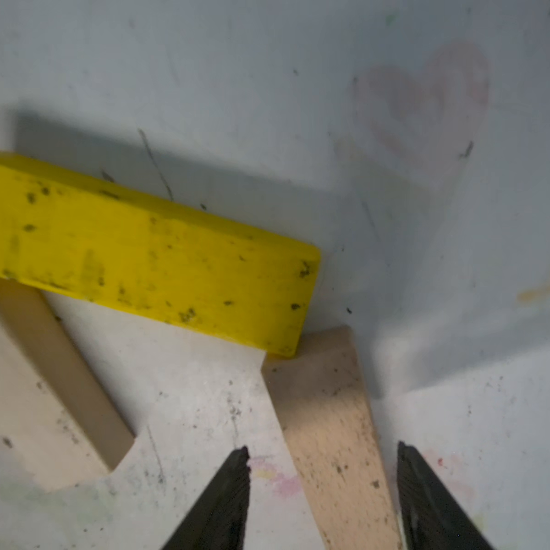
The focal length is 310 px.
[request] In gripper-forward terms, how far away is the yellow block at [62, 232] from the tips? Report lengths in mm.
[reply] 15 mm.
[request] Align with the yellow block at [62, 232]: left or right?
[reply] Left.
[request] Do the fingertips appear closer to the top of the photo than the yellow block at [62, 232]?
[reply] No.
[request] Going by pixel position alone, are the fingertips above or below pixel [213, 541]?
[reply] Above.
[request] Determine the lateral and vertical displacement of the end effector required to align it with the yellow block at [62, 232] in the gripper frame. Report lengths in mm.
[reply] Left by 67 mm, up by 63 mm.
